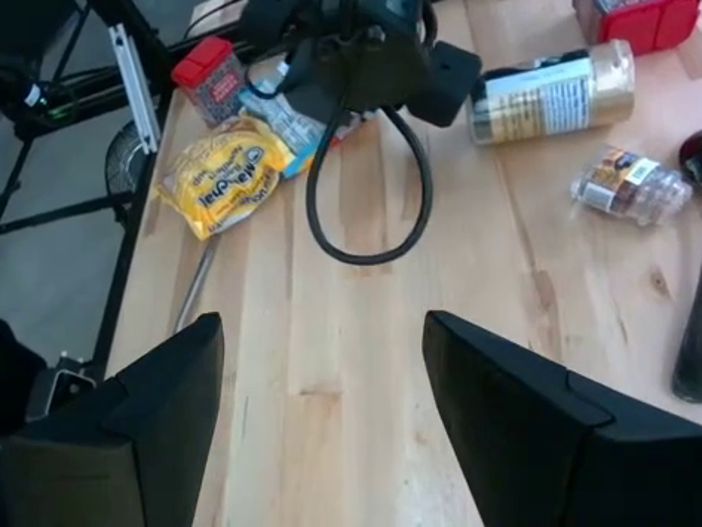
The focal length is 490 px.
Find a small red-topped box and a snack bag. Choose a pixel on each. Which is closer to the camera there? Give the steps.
Small red-topped box: at (649, 20), depth ≈ 36.9 cm
Snack bag: at (217, 184), depth ≈ 45.7 cm
Depths: 36.9 < 45.7
Closer: small red-topped box
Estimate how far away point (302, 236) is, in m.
0.44
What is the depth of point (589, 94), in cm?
34.4
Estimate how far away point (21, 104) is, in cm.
70.3
